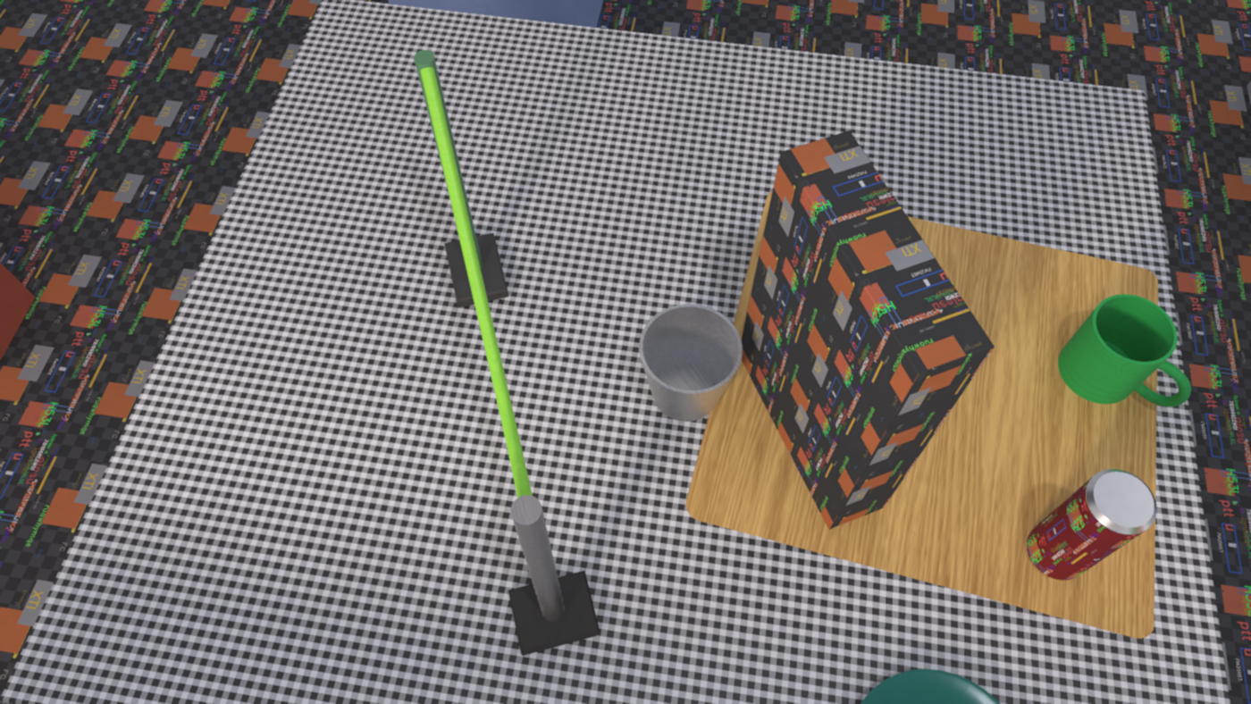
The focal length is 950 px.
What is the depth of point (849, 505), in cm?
80.6
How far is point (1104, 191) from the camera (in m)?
1.042
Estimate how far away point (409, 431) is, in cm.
90.3
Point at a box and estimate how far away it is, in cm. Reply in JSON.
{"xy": [852, 330], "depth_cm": 66.3}
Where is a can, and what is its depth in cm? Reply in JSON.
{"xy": [1091, 524], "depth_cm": 73.3}
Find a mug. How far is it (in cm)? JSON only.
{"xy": [1129, 339], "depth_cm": 92.3}
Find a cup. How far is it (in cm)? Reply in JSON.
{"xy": [689, 359], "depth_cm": 92.8}
